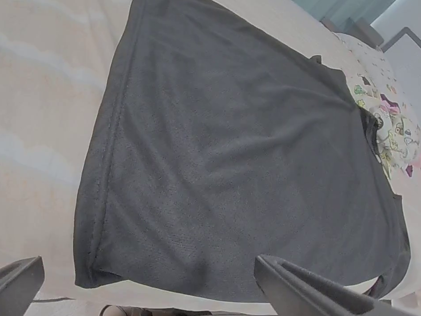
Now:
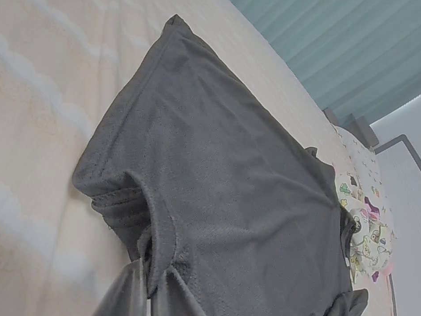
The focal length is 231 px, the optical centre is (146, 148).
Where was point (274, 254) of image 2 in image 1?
[302, 156]
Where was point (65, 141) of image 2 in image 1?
[85, 99]
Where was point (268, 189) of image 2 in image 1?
[281, 99]
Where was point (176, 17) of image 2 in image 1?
out of view
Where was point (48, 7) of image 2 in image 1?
out of view
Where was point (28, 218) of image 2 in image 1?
[76, 168]
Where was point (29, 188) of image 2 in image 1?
[69, 143]
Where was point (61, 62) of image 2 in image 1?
[58, 36]
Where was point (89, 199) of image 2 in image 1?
[121, 137]
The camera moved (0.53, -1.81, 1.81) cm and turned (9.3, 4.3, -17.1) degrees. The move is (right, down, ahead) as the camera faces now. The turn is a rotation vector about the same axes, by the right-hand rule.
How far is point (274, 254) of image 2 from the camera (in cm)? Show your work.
In image 1: (302, 156)
Lens distortion: too large to triangulate
Depth by eye ≈ 20.7 cm
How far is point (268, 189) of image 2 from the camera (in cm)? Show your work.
In image 1: (281, 99)
Lens distortion: too large to triangulate
Depth by eye ≈ 25.9 cm
